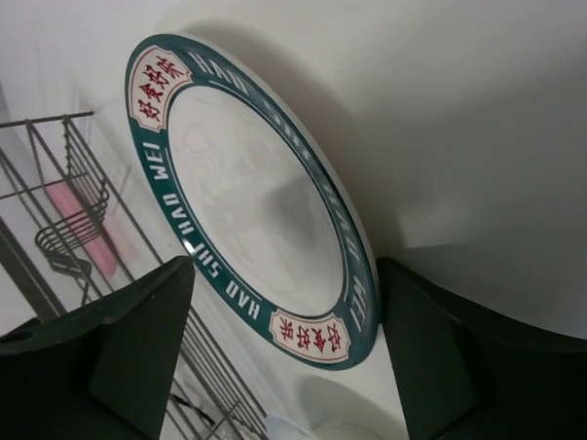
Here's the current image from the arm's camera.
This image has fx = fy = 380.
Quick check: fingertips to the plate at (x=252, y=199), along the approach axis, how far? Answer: around 0.047 metres
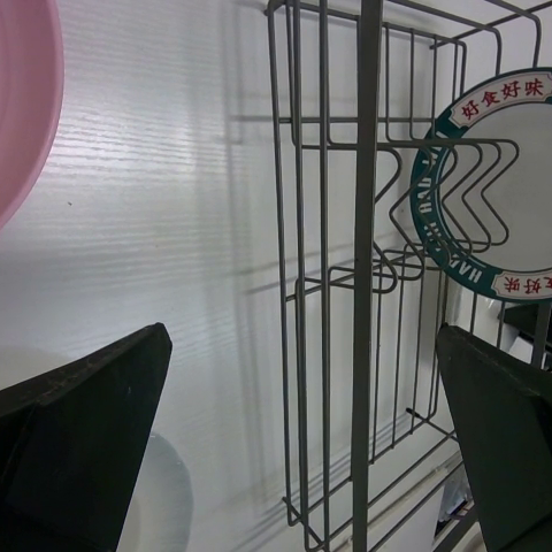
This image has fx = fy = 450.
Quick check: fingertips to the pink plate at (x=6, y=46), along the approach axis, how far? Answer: around 0.101 metres
